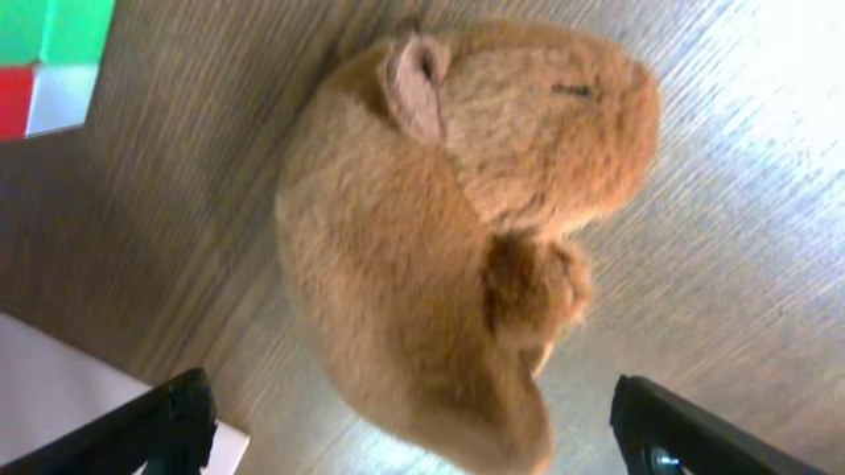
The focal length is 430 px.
Question: After turning the image a quarter turn counterclockwise, would the brown plush animal at [473, 139] sit below or above the multicolour cube at [54, 31]?
[A] above
[B] below
Answer: [A] above

Question: Which side of the multicolour cube at [54, 31], left or right in the camera view, faces away from the brown plush animal at [473, 139]?
[A] right
[B] left
Answer: [B] left

Question: Using top-left origin pixel coordinates, which of the brown plush animal at [473, 139] or the multicolour cube at [54, 31] has the maximum vertical coordinate?
[A] the multicolour cube
[B] the brown plush animal
Answer: [B] the brown plush animal

